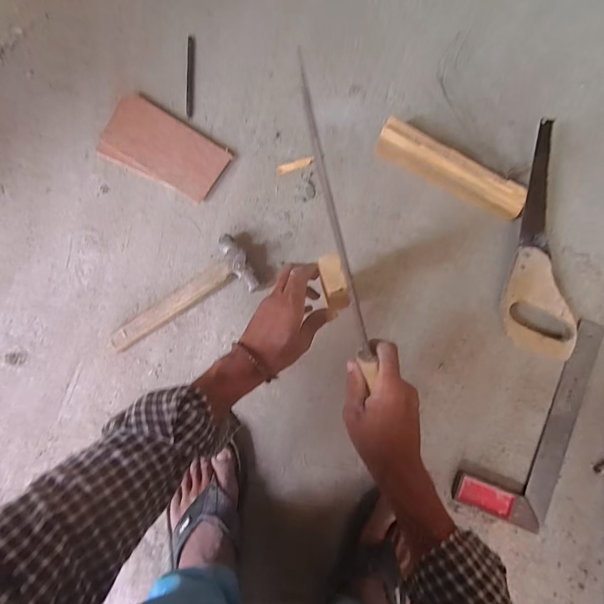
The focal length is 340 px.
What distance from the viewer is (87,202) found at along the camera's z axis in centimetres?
54.4

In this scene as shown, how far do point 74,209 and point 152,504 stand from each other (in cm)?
46.6

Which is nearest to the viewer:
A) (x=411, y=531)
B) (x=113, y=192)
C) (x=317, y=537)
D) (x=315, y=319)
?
(x=411, y=531)

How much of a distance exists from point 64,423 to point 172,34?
0.64 metres

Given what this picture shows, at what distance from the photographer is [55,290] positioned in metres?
0.54

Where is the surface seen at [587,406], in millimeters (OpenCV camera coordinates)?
(404, 148, 479)

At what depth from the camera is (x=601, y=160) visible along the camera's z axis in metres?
0.49

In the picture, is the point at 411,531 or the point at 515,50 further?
the point at 515,50

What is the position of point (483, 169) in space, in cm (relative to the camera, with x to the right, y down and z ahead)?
(26.2, -19.1, 48.8)

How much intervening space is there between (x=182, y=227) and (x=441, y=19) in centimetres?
51.6

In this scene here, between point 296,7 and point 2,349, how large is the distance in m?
0.72

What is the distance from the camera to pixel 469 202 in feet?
1.63

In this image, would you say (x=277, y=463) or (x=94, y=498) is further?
(x=277, y=463)

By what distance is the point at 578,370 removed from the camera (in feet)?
1.57

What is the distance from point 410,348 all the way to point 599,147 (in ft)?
1.32

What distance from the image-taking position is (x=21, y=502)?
25.7 cm

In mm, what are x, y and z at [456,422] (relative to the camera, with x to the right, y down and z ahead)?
(223, 174, 488)

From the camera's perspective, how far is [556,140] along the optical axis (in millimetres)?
506

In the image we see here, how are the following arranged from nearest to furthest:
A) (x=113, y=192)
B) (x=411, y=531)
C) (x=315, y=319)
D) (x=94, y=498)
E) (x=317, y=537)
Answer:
1. (x=94, y=498)
2. (x=411, y=531)
3. (x=315, y=319)
4. (x=317, y=537)
5. (x=113, y=192)

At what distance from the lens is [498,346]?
48.4cm

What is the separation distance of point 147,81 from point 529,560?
912 mm

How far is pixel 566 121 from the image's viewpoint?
51.1cm
